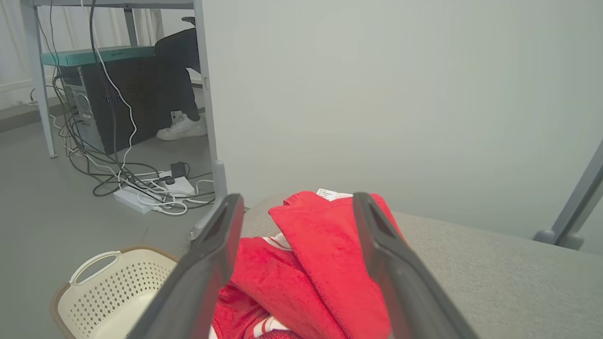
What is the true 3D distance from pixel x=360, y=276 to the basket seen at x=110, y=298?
approx 673 mm
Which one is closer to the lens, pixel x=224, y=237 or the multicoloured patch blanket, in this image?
This image doesn't seem to have a multicoloured patch blanket in it.
